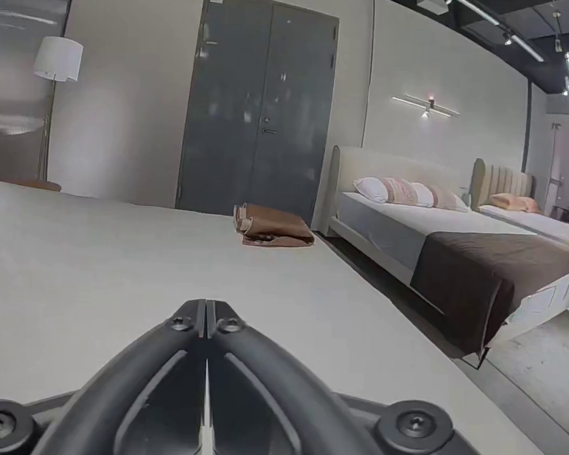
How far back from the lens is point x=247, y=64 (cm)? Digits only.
259.2
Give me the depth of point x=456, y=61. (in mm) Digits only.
3296
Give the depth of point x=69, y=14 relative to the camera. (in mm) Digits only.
1864
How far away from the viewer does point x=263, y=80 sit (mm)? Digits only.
2687
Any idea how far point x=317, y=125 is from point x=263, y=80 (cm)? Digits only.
72.9
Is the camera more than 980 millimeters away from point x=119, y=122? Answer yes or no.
Yes.
